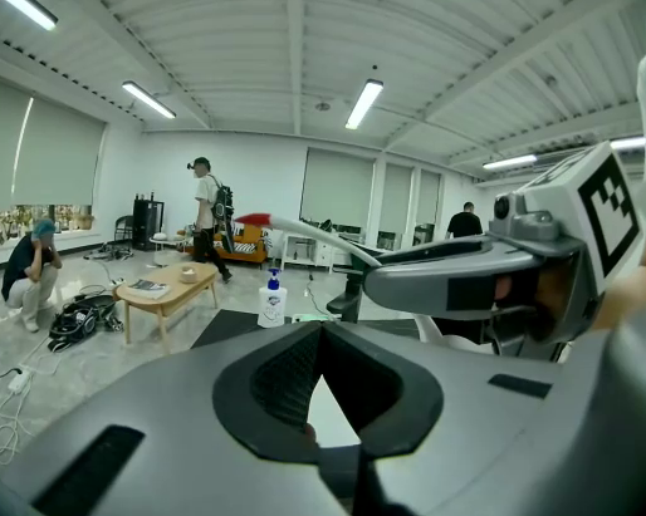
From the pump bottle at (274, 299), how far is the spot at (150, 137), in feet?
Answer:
17.5 feet
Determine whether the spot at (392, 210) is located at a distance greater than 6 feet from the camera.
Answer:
yes
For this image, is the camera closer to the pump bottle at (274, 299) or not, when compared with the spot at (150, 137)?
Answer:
yes
